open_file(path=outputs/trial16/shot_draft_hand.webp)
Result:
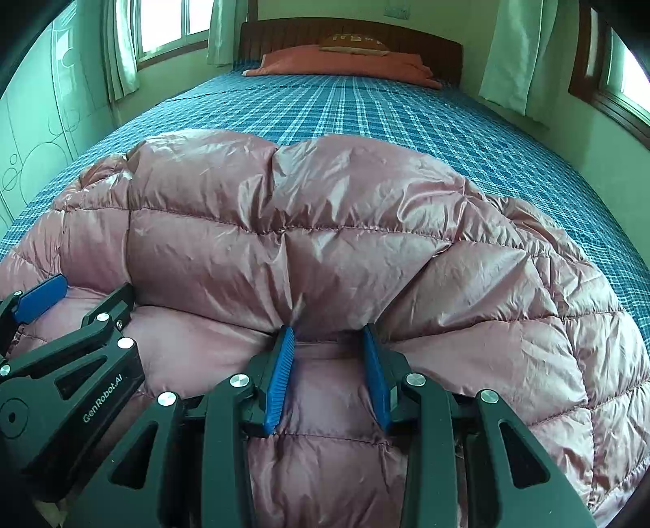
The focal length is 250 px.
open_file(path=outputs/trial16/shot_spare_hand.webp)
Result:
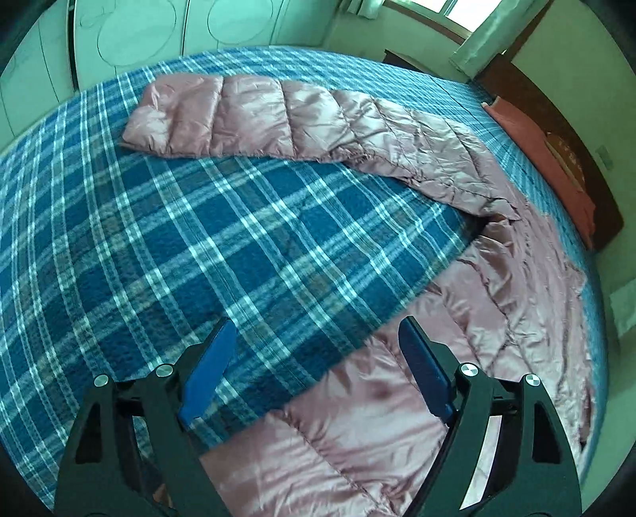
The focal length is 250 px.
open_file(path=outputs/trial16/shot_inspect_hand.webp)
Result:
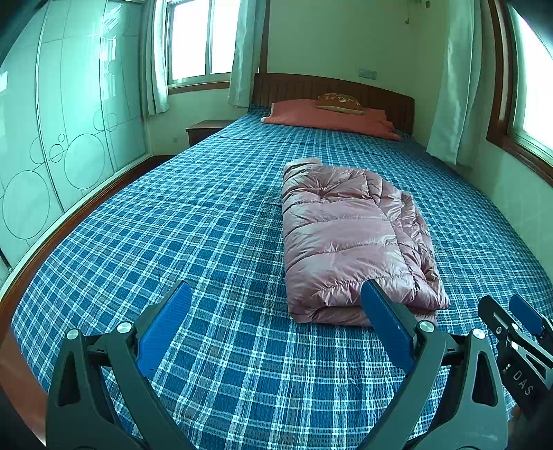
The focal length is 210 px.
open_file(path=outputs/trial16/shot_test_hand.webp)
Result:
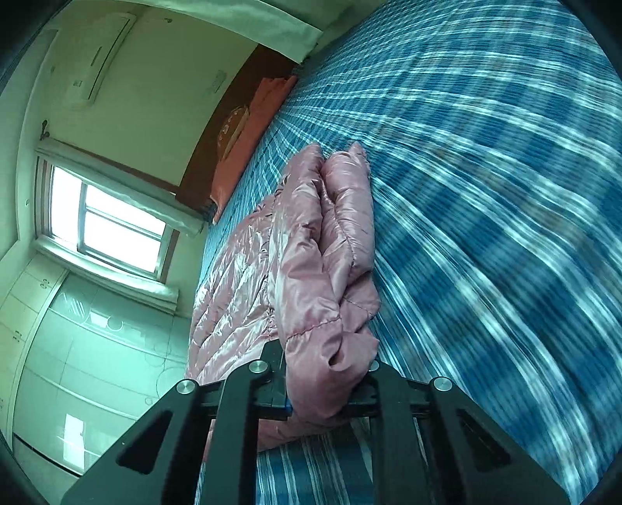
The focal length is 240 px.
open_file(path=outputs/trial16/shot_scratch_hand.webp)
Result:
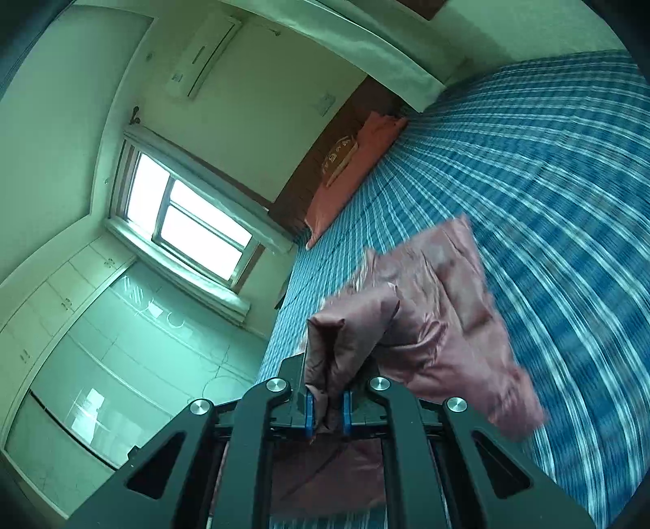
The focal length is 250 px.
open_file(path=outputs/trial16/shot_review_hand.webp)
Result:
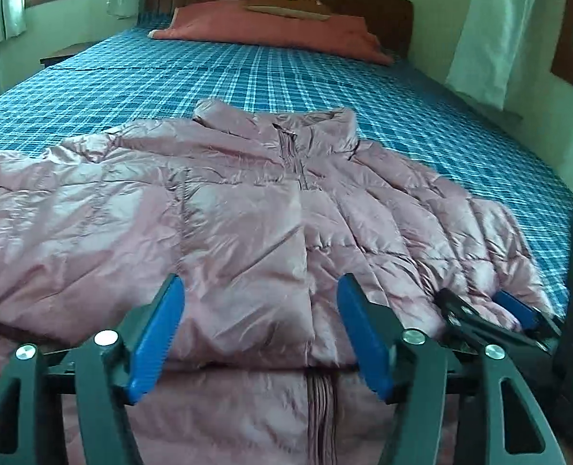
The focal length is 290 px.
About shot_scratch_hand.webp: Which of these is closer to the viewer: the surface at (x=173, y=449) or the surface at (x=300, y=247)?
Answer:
the surface at (x=173, y=449)
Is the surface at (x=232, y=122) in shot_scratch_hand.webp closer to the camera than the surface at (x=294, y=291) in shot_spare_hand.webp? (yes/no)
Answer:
no
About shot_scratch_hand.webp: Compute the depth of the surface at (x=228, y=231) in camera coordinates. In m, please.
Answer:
2.333 m
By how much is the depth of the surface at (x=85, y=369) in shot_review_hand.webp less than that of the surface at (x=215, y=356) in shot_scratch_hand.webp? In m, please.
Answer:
2.244 m
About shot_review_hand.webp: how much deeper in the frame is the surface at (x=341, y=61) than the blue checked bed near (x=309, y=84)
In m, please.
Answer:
0.359 m
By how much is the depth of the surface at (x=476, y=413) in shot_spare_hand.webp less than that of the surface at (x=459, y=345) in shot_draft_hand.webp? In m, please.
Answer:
0.047 m
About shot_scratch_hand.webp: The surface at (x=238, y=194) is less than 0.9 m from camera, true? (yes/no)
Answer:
no
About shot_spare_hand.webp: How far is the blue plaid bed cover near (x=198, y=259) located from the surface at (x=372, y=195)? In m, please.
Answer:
0.171 m
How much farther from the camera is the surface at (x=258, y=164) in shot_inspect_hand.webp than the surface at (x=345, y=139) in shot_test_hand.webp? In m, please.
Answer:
0.447 m
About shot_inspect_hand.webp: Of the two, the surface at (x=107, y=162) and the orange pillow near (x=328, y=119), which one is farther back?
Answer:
the surface at (x=107, y=162)
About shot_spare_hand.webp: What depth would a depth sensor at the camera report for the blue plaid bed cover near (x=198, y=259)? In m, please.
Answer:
0.158 m
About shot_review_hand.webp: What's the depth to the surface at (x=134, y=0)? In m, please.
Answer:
1.001 m
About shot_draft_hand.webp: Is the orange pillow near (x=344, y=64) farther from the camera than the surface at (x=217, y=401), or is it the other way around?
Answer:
the orange pillow near (x=344, y=64)
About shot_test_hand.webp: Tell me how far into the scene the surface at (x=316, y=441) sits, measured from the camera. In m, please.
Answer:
0.132 m
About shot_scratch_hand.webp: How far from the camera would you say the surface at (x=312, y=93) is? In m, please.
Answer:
1.554 m
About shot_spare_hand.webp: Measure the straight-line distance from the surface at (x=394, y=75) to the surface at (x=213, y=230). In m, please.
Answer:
0.681 m
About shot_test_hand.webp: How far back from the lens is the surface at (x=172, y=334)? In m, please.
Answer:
2.186 m
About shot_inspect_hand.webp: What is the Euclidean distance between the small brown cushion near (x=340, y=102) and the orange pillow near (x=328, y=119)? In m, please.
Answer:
0.207 m
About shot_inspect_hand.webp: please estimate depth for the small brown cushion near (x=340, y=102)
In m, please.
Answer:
1.399 m
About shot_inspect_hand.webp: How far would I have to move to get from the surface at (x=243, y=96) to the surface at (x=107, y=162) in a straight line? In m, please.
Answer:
1.506 m
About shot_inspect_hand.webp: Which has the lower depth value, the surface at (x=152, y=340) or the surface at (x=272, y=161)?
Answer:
the surface at (x=152, y=340)
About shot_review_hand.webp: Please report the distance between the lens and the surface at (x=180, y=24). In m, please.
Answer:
1.090 m
